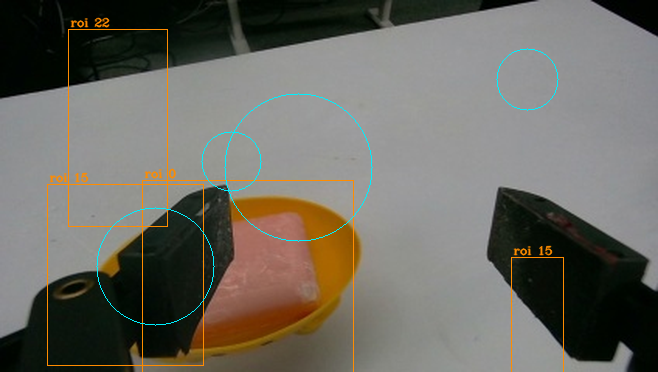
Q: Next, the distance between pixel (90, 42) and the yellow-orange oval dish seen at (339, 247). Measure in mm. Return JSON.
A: {"result_mm": 1670}
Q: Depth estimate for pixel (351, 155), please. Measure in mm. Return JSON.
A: {"result_mm": 281}
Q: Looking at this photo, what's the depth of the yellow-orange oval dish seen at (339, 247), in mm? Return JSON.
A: {"result_mm": 182}
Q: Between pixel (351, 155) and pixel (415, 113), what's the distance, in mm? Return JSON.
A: {"result_mm": 83}
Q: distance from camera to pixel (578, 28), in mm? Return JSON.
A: {"result_mm": 432}
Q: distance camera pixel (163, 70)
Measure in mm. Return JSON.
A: {"result_mm": 342}
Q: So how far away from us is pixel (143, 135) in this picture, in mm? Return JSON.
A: {"result_mm": 287}
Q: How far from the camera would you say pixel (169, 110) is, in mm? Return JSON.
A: {"result_mm": 306}
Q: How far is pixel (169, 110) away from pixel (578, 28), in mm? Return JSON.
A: {"result_mm": 502}
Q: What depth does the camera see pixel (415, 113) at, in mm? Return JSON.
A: {"result_mm": 316}
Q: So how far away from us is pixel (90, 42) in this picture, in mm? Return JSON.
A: {"result_mm": 1375}
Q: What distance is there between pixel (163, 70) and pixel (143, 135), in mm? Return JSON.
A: {"result_mm": 93}
